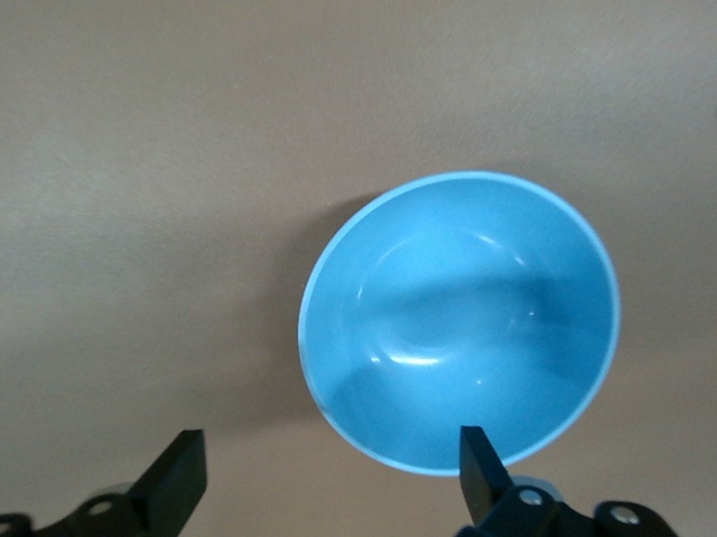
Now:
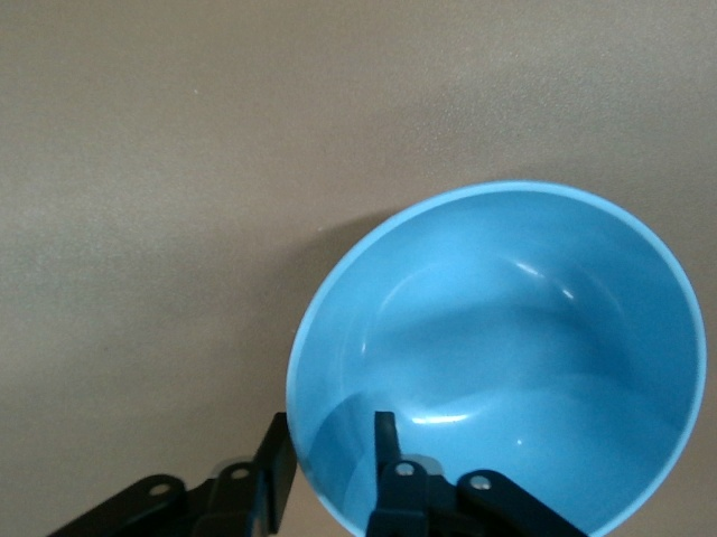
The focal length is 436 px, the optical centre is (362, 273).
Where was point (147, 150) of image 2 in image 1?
[194, 131]
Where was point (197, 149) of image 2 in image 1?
[234, 133]
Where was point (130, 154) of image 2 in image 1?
[180, 134]
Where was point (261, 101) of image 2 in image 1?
[288, 97]
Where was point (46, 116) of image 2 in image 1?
[115, 100]
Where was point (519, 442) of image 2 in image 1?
[479, 382]
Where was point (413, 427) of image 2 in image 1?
[395, 368]
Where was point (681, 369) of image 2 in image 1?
[602, 325]
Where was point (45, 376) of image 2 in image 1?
[99, 311]
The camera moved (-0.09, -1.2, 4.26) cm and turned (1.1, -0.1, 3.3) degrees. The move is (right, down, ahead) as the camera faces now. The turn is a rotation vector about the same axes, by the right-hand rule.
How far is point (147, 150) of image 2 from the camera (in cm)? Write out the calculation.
In image 1: (194, 131)
Lens distortion: small
With the camera's turn undone = (194, 131) rotated by (-1.1, 0.1, -3.3) degrees = (188, 150)
Shift in x = 188 - 147 = 41 px
Pixels from centre = 188 - 362 = -174 px
Depth = (focal length * move right - pixels from centre * move ahead) / shift = (436 * (-0.09) - (-174) * 4.26) / 41 = (-39.24 - (-741.24)) / 41 = 702 / 41 = 17.1 cm
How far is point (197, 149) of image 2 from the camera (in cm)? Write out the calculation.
In image 1: (234, 133)
Lens distortion: small
With the camera's turn undone = (234, 133) rotated by (-1.1, 0.1, -3.3) degrees = (228, 150)
Shift in x = 228 - 197 = 31 px
Pixels from centre = 228 - 362 = -134 px
Depth = (focal length * move right - pixels from centre * move ahead) / shift = (436 * (-0.09) - (-134) * 4.26) / 31 = (-39.24 - (-570.84)) / 31 = 531.6 / 31 = 17.1 cm
